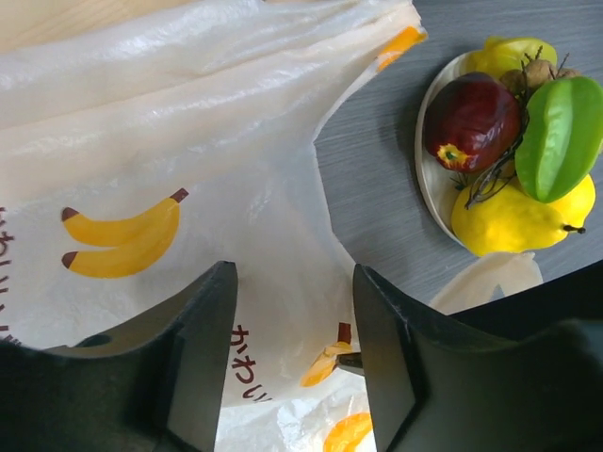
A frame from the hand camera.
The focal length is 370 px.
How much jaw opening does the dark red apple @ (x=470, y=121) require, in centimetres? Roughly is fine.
My estimate is 7 cm.
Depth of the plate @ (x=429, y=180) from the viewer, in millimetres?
About 339 mm.
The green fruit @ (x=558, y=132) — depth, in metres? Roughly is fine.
Around 0.28 m.
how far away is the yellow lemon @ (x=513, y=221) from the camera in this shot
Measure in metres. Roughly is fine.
Roughly 0.30 m from the viewpoint.
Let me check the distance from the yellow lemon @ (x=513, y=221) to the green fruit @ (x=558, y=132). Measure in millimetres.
Straight line: 75 mm.
